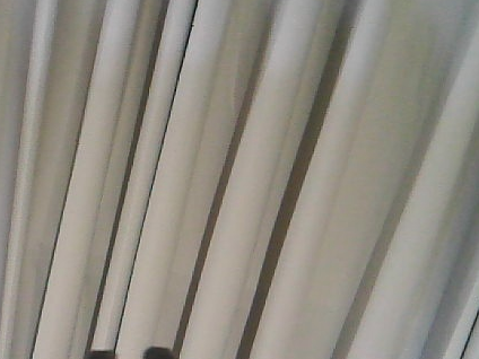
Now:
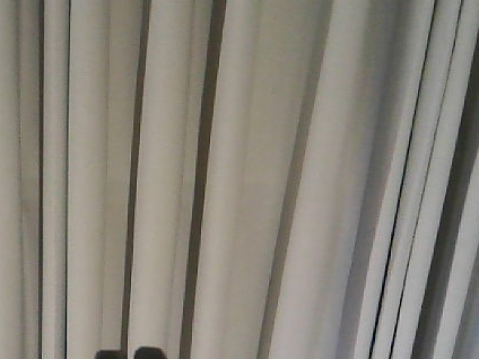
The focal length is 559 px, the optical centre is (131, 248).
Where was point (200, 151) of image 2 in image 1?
[266, 263]
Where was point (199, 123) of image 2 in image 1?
[270, 236]
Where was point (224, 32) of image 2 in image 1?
[310, 158]
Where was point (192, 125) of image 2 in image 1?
[263, 237]
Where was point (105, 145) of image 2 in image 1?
[175, 240]
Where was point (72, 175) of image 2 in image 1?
[138, 264]
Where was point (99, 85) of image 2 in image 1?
[181, 185]
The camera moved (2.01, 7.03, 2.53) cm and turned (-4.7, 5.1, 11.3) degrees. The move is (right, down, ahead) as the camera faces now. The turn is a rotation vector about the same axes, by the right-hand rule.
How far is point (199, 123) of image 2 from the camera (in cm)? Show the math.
Match in image 1: (270, 236)
Lens distortion: small
Without the rotation = (270, 236) rotated by (4.7, -5.1, -11.3) degrees = (210, 169)
Disparity in y = 169 − 123 = 46 px
Pixels from centre = 169 − 248 = -79 px
Depth = (focal length × move down − pixels from centre × move ahead) / disparity = (559 × 7.03 − (-79) × 2.53) / 46 = (3929.77 − (-199.87)) / 46 = 4129.64 / 46 = 89.8 cm
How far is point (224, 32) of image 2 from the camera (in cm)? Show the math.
Match in image 1: (310, 158)
Lens distortion: small
Without the rotation = (310, 158) rotated by (4.7, -5.1, -11.3) degrees = (234, 84)
Disparity in y = 84 − 32 = 52 px
Pixels from centre = 84 − 248 = -164 px
Depth = (focal length × move down − pixels from centre × move ahead) / disparity = (559 × 7.03 − (-164) × 2.53) / 52 = (3929.77 − (-414.92)) / 52 = 4344.69 / 52 = 83.6 cm
